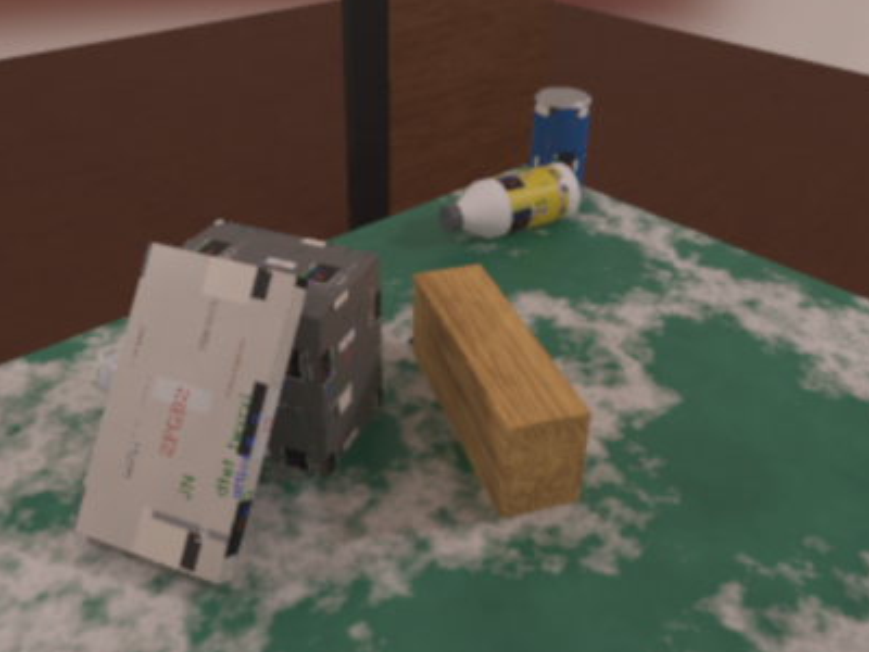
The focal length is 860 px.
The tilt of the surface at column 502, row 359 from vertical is 90 degrees.
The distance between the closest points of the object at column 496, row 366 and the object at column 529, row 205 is 17.3 centimetres.
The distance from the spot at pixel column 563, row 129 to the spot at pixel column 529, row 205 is 12.1 centimetres.
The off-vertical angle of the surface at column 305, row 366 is 0 degrees.
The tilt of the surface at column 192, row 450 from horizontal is 53 degrees.
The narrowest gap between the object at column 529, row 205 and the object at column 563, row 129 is 1.4 centimetres.
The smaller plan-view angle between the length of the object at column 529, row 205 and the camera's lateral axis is 31 degrees.
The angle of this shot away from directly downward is 57 degrees.
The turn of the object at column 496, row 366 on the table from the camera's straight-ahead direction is 19 degrees.
